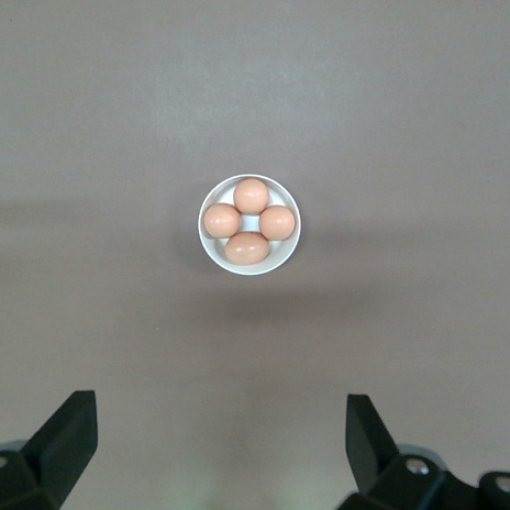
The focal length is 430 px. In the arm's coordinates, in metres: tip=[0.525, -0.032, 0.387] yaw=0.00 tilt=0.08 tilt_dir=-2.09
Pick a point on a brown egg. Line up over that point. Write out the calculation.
Brown egg: at (246, 248)
Going straight down, the gripper lands at: (253, 243)
Error right in the picture ≈ -0.008 m
Error up in the picture ≈ -0.006 m
Picture right, in the arm's axes = (cos(yaw), sin(yaw)) = (cos(0.00), sin(0.00)) = (1.000, 0.000)
Picture up, in the arm's axes = (-sin(yaw), cos(yaw)) = (0.000, 1.000)
Move = error right * picture right + error up * picture up = -0.008 * (1.000, 0.000) + (-0.006) * (0.000, 1.000) = (-0.008, -0.006) m
New position = tip + move = (0.525, -0.032) + (-0.008, -0.006) = (0.517, -0.038) m
Length of the move = sqrt((-0.008)^2 + (-0.006)^2) = 0.010 m
Lined up to begin with (within 0.02 m)? 0.010 < 0.02, so yes
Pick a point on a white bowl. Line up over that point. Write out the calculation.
White bowl: at (222, 193)
Going straight down, the gripper lands at: (253, 243)
Error right in the picture ≈ -0.038 m
Error up in the picture ≈ 0.057 m
Picture right, in the arm's axes = (cos(yaw), sin(yaw)) = (cos(0.00), sin(0.00)) = (1.000, 0.000)
Picture up, in the arm's axes = (-sin(yaw), cos(yaw)) = (0.000, 1.000)
Move = error right * picture right + error up * picture up = -0.038 * (1.000, 0.000) + 0.057 * (0.000, 1.000) = (-0.038, 0.057) m
New position = tip + move = (0.525, -0.032) + (-0.038, 0.057) = (0.487, 0.025) m
Length of the move = sqrt((-0.038)^2 + 0.057^2) = 0.069 m
Lined up to begin with (within 0.02 m)? 0.069 >= 0.02, so no
